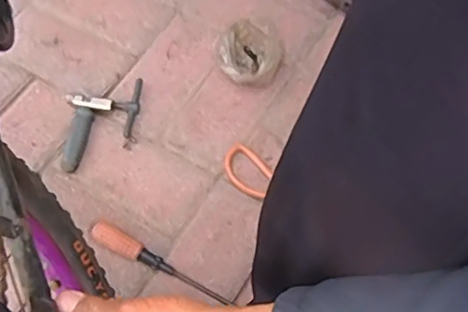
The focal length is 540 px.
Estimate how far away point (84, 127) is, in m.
0.691
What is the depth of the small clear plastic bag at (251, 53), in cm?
73.2
